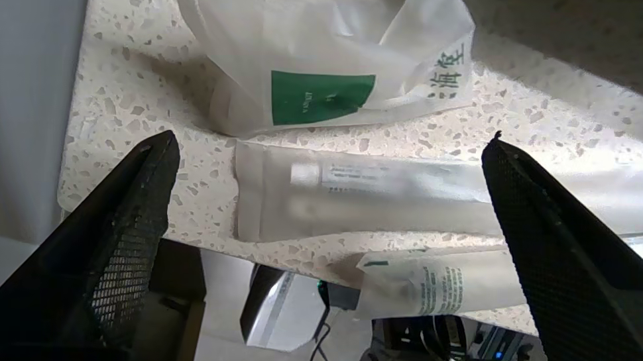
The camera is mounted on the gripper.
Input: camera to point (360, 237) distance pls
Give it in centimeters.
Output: 18.5 centimetres.
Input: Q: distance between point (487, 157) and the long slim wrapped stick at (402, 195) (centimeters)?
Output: 4.7 centimetres.
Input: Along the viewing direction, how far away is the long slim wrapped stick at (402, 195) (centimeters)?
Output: 16.2 centimetres.
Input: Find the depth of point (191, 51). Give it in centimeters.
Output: 14.2 centimetres.
